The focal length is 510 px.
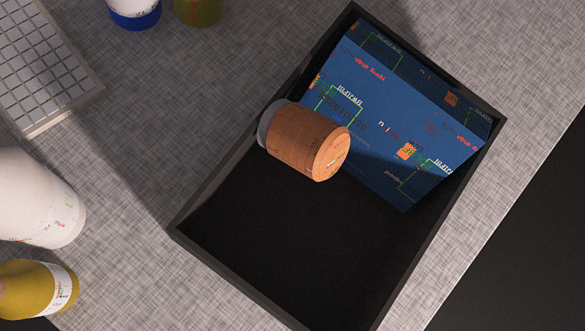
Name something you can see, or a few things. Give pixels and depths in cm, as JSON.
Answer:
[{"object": "jar", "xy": [303, 138], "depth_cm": 58.1}, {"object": "box", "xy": [394, 116], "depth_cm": 63.3}]

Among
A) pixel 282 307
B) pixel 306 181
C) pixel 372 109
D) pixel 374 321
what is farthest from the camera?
pixel 306 181

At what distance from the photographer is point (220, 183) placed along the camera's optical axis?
69.3 centimetres

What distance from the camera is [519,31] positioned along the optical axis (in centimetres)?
86.0

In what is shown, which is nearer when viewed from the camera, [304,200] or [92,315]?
[92,315]

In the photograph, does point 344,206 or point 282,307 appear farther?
point 344,206

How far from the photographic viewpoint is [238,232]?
2.287ft

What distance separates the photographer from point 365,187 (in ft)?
2.444

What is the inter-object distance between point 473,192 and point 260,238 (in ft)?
1.092

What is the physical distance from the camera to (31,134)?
2.198 feet

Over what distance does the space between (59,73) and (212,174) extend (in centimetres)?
27.8

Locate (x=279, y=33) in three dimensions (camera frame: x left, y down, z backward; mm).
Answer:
(21, -202, -781)

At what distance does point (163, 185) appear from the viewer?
69.7 cm

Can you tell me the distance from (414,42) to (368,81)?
24.4cm

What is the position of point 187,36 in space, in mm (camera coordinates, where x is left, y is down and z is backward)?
(154, -189, -753)

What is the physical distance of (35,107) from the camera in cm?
67.7

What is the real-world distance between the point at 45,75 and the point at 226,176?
27.7 centimetres

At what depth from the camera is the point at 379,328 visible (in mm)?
704
